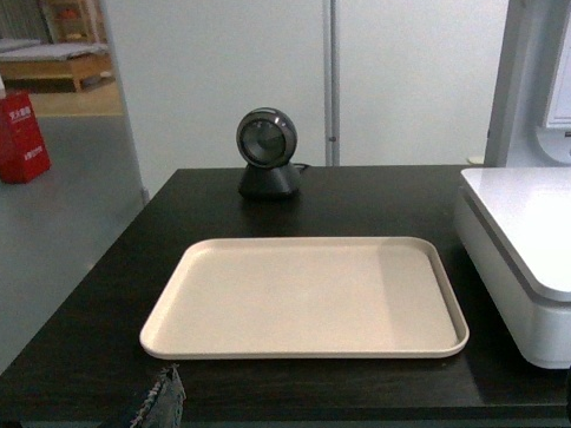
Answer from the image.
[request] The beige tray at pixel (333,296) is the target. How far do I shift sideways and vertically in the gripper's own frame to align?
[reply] Left 0.2 centimetres; down 20.9 centimetres.
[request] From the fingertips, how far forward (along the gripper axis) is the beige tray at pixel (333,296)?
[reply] Roughly 34.9 centimetres.
